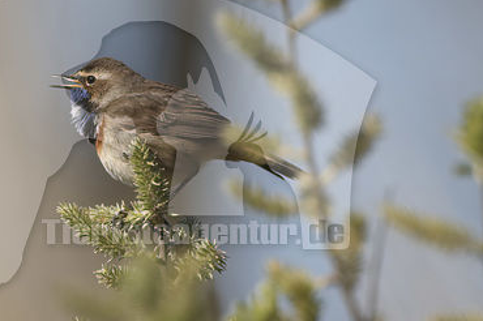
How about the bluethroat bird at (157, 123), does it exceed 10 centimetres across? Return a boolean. false
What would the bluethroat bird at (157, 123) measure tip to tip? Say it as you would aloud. thirteen centimetres
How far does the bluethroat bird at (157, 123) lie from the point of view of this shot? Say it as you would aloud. sixty-two centimetres
